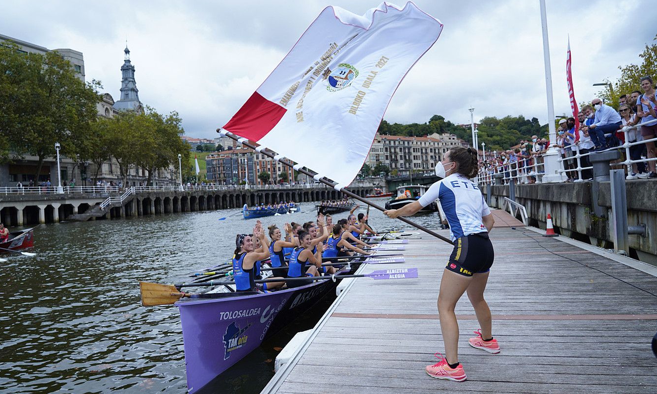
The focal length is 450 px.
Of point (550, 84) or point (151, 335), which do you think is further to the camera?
point (550, 84)

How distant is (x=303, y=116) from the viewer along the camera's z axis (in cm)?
566

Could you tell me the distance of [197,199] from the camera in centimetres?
7230

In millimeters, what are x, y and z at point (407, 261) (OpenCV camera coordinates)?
(1966, 1605, 11318)

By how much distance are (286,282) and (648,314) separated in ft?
19.8

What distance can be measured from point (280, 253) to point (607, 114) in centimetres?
846

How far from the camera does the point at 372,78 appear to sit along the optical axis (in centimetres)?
575

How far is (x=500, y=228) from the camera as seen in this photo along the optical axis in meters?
17.0

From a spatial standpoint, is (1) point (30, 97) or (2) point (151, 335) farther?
(1) point (30, 97)

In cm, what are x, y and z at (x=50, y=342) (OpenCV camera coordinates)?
(-571, 300, 925)

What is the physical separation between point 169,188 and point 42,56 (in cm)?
2720

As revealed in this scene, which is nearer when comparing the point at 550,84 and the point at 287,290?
the point at 287,290

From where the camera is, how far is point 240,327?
293 inches

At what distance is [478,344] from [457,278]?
3.97 ft

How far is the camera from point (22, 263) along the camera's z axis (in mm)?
19138

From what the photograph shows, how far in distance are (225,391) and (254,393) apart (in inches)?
18.4

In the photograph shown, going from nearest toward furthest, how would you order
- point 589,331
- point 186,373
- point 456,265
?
point 456,265, point 589,331, point 186,373

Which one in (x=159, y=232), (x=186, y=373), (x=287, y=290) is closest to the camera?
(x=186, y=373)

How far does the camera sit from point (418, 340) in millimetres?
5234

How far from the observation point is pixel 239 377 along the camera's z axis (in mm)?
7248

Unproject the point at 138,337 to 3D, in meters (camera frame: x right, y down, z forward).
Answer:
(-3.96, 2.93, 9.41)

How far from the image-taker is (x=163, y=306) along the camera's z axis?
11794mm

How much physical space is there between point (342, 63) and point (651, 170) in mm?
7258
